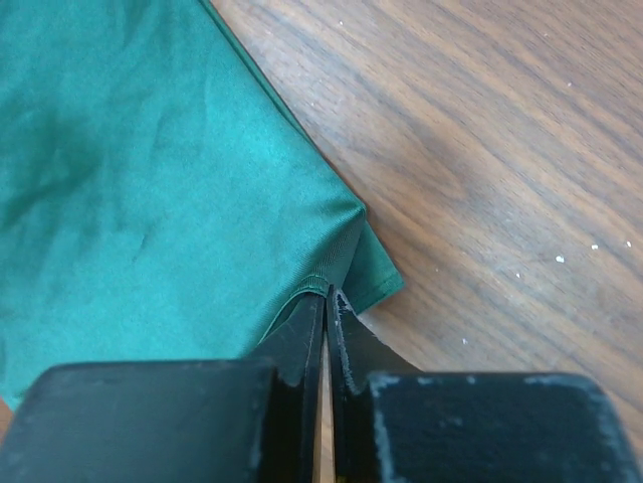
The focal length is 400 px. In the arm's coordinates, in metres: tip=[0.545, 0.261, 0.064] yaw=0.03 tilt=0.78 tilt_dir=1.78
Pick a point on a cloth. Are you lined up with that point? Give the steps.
Cloth: pixel (173, 208)
Going straight down, the gripper lands at: (334, 285)
Error right in the picture: about -0.088 m
Error up in the picture: about 0.032 m
Picture right, in the arm's axes = (cos(yaw), sin(yaw)) = (cos(0.03), sin(0.03)) = (1.000, 0.030)
Picture up, in the arm's axes = (-sin(yaw), cos(yaw)) = (-0.030, 1.000)
Move = error right * picture right + error up * picture up = -0.088 * (1.000, 0.030) + 0.032 * (-0.030, 1.000) = (-0.089, 0.029) m
Goal = tip + move = (0.545, 0.261) + (-0.089, 0.029) = (0.456, 0.290) m
Length of the move = sqrt((-0.089)^2 + 0.029^2) = 0.094 m
Lined up (within 0.02 m)? 0.094 >= 0.02, so no
